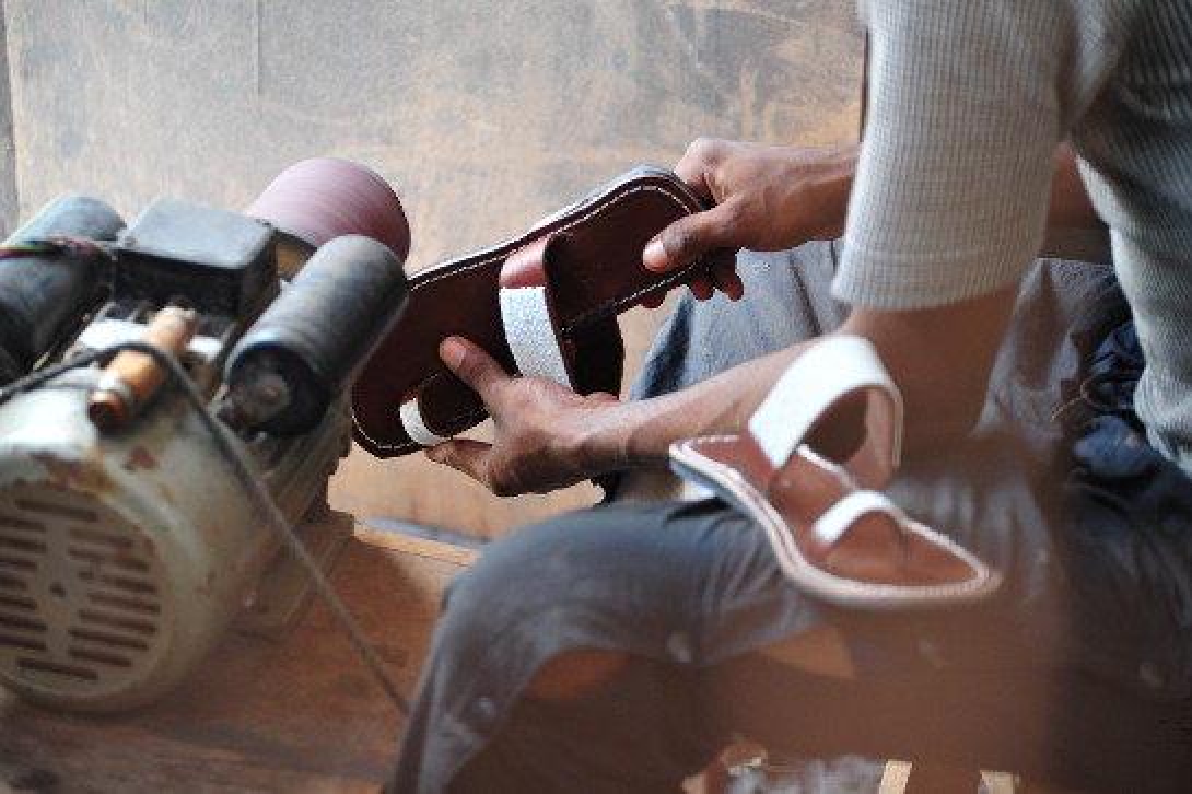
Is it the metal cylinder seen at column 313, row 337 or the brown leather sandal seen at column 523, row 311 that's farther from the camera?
brown leather sandal
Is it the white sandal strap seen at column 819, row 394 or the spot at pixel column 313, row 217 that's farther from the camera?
spot at pixel column 313, row 217
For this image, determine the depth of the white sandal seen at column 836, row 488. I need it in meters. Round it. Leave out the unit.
1.18
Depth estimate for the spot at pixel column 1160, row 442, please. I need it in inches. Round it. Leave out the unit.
51
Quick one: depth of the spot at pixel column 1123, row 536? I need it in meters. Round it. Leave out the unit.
1.24
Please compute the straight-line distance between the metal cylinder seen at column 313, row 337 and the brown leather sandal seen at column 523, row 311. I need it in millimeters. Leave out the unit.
310
